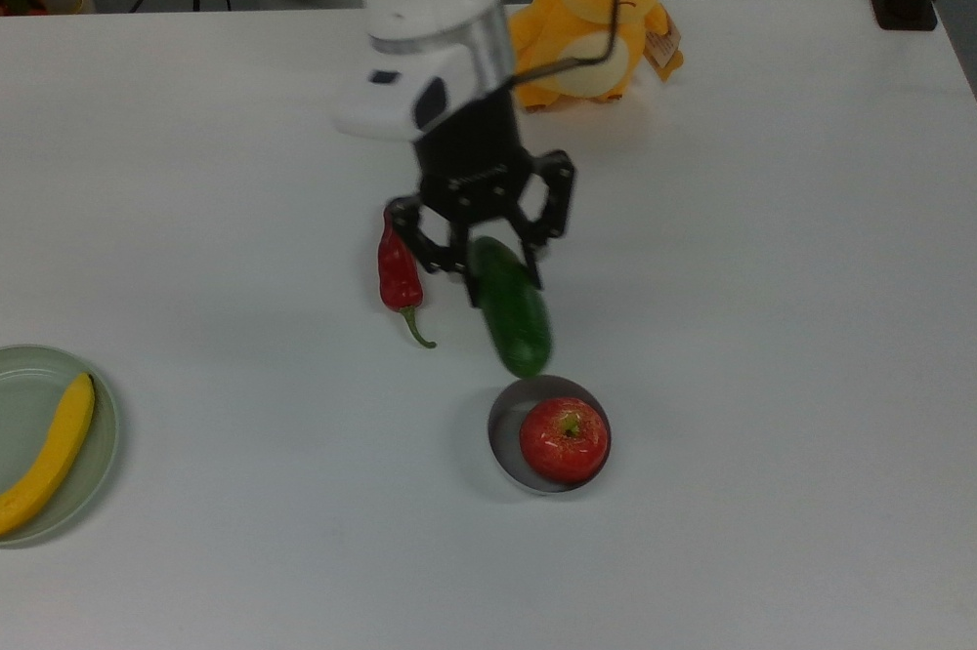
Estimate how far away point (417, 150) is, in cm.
59.0
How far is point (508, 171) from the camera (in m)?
0.61
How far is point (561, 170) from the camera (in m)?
0.61
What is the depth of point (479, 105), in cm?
55.9
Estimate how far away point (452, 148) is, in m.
0.57
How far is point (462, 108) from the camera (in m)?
0.56
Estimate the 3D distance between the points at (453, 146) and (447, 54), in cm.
6.9
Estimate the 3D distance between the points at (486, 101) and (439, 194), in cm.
8.0
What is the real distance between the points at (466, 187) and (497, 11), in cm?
12.7
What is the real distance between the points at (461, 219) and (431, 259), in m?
0.04
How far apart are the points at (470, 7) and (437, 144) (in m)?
0.09
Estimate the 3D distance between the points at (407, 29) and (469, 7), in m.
0.04
